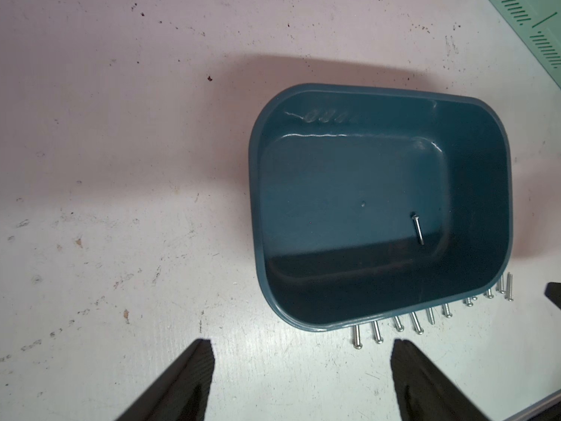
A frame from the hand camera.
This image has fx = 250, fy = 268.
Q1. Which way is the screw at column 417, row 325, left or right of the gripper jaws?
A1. right

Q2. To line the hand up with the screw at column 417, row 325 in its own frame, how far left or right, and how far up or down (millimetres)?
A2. 132 to the right, then 143 down

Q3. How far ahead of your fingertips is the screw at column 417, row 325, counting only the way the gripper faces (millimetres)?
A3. 133

